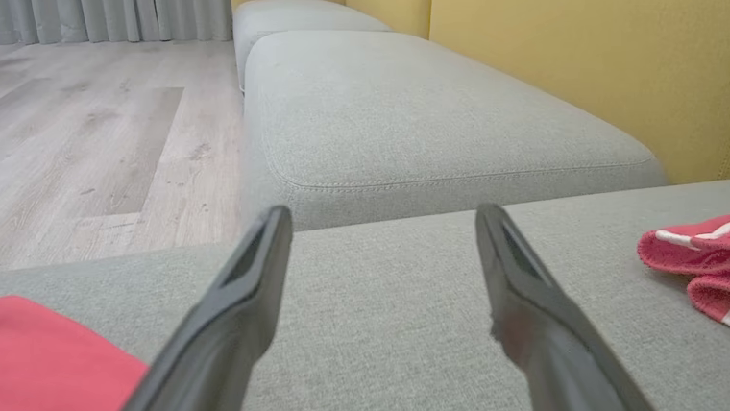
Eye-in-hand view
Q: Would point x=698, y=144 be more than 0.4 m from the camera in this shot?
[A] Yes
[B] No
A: [A] Yes
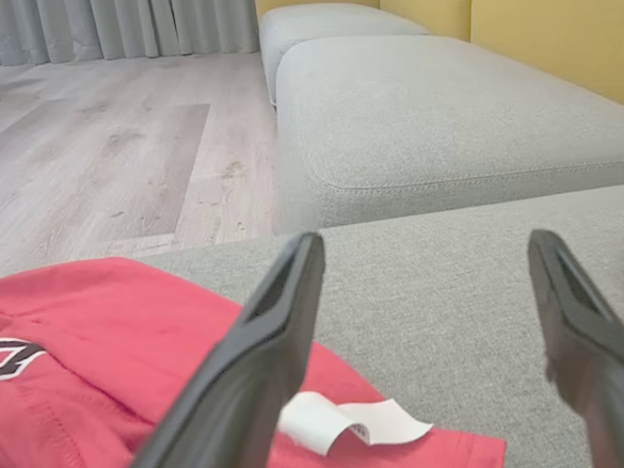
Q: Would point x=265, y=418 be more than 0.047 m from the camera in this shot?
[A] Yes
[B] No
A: [A] Yes
